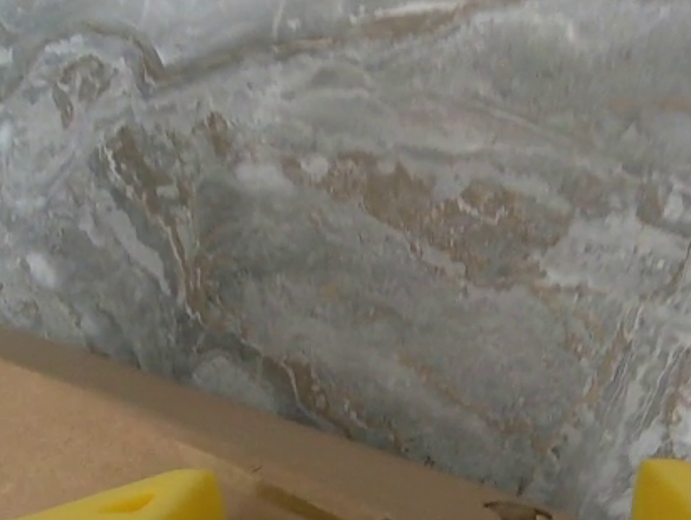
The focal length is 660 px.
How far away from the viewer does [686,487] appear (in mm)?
76

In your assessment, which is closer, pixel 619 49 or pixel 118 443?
pixel 118 443

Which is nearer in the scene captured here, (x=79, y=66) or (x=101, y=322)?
(x=101, y=322)

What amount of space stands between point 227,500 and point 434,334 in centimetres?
18.2

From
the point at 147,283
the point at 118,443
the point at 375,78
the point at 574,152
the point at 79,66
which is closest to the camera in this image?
the point at 118,443

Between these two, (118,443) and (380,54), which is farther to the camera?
(380,54)

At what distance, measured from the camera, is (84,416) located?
128 mm

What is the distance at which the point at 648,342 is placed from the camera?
23.4 centimetres

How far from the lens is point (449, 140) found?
0.295m

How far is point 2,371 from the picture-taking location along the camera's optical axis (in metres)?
0.142

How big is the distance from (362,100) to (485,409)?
0.527 feet

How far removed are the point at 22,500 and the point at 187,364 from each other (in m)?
0.205

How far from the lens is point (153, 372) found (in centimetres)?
34.4

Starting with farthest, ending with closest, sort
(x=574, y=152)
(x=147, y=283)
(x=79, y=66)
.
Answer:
1. (x=79, y=66)
2. (x=147, y=283)
3. (x=574, y=152)

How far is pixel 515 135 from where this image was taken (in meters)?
0.280

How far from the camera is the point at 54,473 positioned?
0.423 ft

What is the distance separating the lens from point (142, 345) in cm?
35.3

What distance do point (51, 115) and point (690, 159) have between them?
0.380 meters

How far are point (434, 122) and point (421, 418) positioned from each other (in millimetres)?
133

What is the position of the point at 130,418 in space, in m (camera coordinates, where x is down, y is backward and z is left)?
(0.028, -0.123, 0.038)

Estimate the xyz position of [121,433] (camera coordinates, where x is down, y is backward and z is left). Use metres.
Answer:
(0.031, -0.123, 0.040)

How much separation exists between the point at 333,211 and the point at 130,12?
21.7 cm

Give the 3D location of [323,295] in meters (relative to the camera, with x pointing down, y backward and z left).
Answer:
(0.016, -0.307, 0.009)
